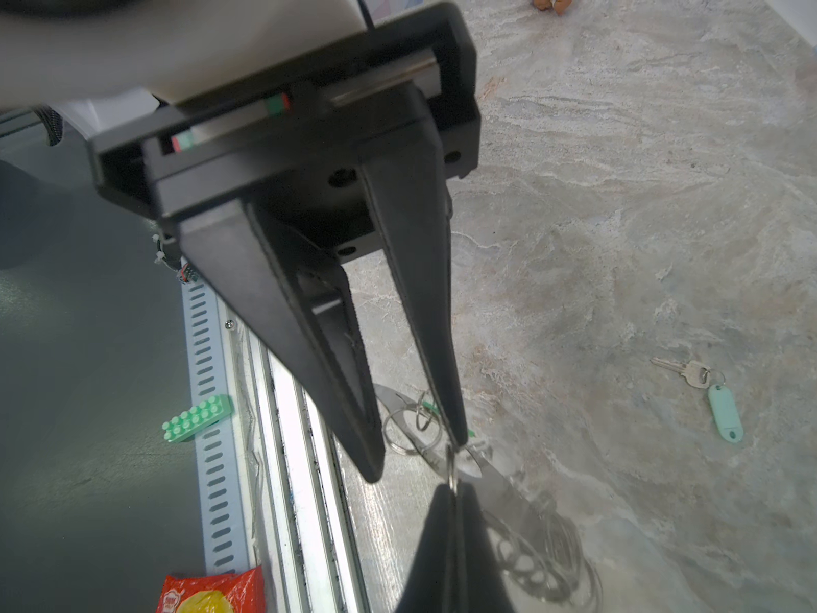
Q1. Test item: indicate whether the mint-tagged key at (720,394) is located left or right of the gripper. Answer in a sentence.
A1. Pretty sure it's right.

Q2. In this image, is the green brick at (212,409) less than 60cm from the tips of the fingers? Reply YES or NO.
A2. YES

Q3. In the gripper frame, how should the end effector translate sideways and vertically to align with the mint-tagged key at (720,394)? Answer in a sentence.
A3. Move the gripper 24.8cm right and 12.9cm down.

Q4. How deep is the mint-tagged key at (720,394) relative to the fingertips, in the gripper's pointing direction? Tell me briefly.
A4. Estimated 19.8cm.

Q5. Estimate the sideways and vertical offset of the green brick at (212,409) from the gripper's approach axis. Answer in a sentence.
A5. Shift 24.7cm left and 15.1cm down.

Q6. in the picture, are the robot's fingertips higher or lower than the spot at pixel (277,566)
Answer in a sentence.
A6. The robot's fingertips are higher in the picture.

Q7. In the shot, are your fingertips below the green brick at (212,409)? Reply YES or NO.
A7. YES.

